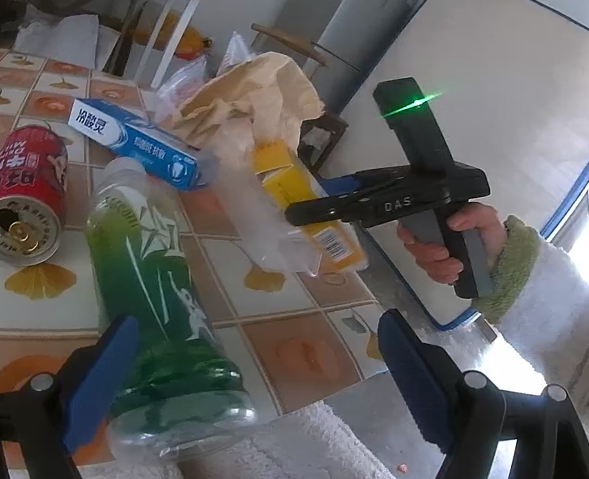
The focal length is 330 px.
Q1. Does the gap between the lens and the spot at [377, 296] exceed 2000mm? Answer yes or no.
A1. no

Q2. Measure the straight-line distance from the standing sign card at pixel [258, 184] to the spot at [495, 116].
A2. can't see any standing sign card

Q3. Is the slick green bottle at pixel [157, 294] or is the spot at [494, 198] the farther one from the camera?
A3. the spot at [494, 198]

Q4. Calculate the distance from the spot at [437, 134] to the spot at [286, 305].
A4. around 197mm

